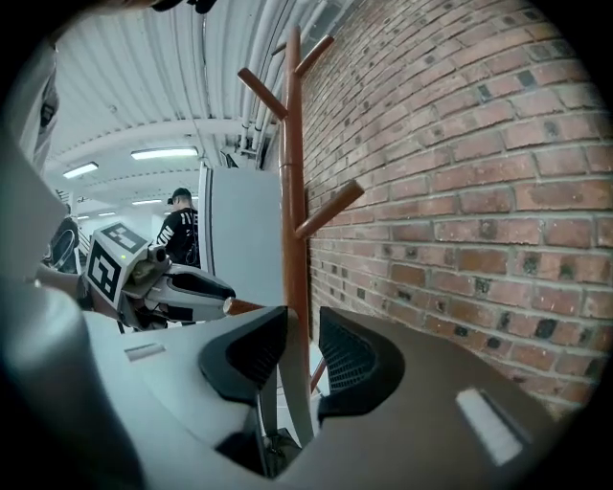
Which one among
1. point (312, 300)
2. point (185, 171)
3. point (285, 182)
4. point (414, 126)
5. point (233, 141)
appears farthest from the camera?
point (185, 171)

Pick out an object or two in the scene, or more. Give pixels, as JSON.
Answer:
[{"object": "grey strap", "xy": [286, 392]}]

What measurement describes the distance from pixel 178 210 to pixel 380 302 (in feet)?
5.563

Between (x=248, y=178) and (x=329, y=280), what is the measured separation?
673 mm

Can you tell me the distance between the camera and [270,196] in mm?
734

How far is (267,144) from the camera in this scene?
88.33 inches

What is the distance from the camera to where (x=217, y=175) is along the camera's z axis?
61.3 cm

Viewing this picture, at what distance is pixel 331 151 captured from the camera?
61.6 cm

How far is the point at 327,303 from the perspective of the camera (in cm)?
75.8

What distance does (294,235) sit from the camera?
171 mm

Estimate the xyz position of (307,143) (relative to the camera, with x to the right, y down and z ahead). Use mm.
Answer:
(12, -646, 832)

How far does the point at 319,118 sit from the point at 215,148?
276.6cm

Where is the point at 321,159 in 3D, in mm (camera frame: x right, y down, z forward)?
(81, -445, 710)

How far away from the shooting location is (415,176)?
0.980 feet

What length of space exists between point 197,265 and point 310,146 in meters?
1.353

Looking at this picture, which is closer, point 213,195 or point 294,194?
point 294,194

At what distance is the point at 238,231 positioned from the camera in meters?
0.678

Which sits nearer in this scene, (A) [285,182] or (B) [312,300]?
(A) [285,182]
